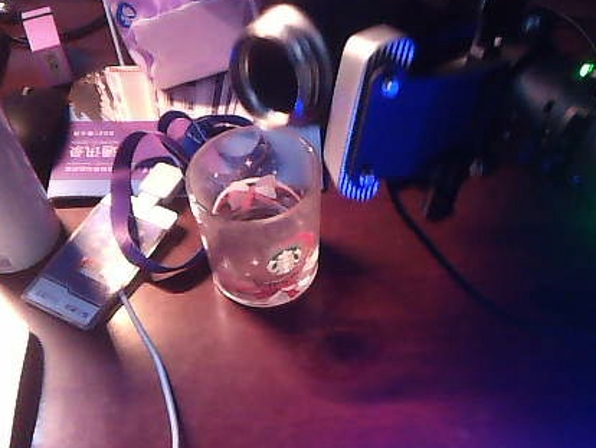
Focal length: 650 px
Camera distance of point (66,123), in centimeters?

52.6 centimeters

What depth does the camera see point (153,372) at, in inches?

15.6 inches

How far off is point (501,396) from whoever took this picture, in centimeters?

38.1 centimeters

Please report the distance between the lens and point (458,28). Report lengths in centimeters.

31.7 centimeters

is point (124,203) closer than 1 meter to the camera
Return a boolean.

true

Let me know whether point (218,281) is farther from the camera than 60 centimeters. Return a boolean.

false

